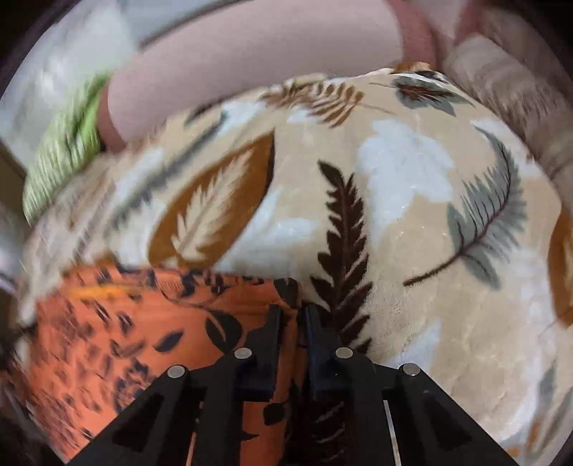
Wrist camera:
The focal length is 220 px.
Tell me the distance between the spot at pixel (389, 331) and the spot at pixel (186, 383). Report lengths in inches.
About 3.6 inches apart.
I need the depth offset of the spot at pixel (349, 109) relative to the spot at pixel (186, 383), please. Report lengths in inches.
by 4.4 inches
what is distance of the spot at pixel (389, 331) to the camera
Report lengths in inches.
The spot at pixel (389, 331) sits about 3.7 inches away.
